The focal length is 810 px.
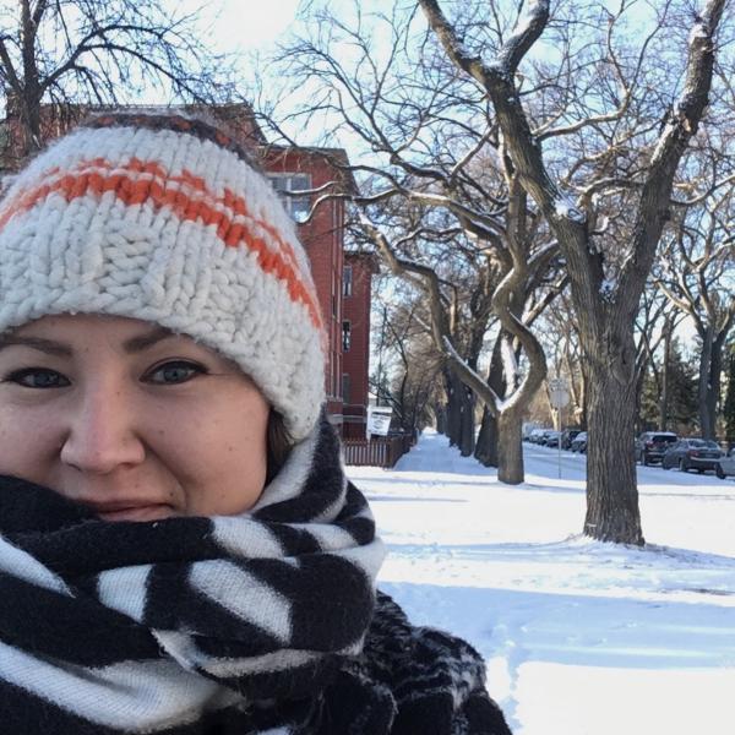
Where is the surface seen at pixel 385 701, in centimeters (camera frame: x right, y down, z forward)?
(3, 48, 117)

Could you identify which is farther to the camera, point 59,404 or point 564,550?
point 564,550

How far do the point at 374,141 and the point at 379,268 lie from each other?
7.31 meters

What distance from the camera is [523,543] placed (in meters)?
10.1

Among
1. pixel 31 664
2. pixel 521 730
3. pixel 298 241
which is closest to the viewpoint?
pixel 31 664

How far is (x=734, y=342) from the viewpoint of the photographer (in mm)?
47531

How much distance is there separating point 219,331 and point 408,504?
14163 millimetres

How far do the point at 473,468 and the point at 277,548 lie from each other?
27.1m

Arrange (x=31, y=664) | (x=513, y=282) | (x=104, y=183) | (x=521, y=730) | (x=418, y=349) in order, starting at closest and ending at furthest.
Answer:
(x=31, y=664)
(x=104, y=183)
(x=521, y=730)
(x=513, y=282)
(x=418, y=349)

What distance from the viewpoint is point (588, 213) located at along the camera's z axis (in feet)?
35.2

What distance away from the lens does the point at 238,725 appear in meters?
1.03

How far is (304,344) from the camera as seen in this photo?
48.9 inches

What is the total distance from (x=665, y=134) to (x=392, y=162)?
768cm

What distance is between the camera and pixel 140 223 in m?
1.08

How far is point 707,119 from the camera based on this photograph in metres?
13.1

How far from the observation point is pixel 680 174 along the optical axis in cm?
1888

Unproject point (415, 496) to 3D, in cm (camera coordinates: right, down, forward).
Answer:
(99, 265, 1662)

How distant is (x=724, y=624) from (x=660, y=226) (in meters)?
4.98

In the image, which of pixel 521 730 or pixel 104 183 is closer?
pixel 104 183

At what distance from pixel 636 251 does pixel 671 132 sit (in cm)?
139

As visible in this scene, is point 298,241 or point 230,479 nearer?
point 230,479

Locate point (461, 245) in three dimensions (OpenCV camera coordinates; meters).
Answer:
(2.72, -3.54, 23.53)

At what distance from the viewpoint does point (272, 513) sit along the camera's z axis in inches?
44.8
